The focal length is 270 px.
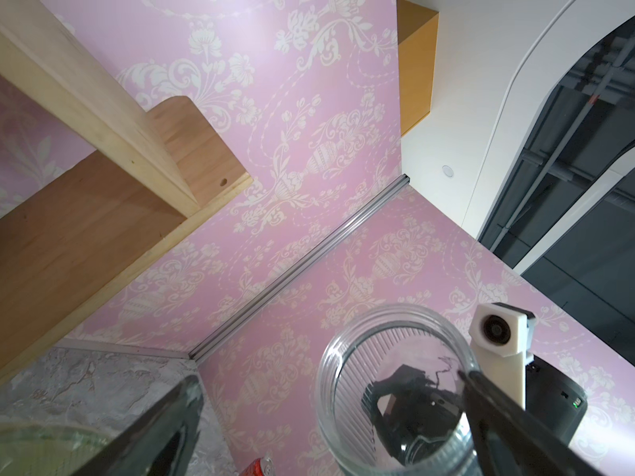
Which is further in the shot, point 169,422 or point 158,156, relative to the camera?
point 158,156

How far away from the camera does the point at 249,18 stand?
0.419 meters

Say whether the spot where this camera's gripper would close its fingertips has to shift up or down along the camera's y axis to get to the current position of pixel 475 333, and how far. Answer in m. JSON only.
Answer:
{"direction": "down", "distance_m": 0.023}

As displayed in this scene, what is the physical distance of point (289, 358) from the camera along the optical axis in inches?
33.98

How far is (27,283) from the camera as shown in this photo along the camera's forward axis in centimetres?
26.7

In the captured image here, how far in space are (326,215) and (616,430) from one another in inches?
34.37

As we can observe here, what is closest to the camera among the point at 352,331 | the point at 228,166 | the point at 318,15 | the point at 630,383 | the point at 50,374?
the point at 352,331

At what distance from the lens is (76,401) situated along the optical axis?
0.517 metres

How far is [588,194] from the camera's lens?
152.0 cm

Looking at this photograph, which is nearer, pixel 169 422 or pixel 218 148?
pixel 169 422

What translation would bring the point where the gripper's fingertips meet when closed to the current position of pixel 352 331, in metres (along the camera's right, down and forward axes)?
(0.013, -0.001, 0.050)

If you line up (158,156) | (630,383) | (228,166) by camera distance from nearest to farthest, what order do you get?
(158,156) → (228,166) → (630,383)

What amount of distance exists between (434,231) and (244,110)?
0.695 metres

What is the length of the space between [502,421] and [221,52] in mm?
520

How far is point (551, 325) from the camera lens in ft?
2.275

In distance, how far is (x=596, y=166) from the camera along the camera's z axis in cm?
188.6

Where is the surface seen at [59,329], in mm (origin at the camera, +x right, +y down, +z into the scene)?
(-212, 70, 236)

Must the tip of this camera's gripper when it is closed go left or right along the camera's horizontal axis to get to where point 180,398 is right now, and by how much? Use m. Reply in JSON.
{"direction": "left", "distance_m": 0.048}

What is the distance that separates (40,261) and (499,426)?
1.239 ft

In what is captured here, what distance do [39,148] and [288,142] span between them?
39.5 centimetres

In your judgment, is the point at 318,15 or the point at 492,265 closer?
the point at 318,15

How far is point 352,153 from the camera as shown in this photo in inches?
29.81

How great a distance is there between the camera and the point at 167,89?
0.419 metres

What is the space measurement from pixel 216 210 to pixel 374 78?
1.846 feet

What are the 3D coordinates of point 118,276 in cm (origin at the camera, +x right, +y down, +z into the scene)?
(-16.6, 3.0, 23.6)

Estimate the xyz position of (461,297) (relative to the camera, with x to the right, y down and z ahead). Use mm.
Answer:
(441, 170, 787)

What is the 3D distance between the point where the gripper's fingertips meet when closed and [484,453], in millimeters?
51
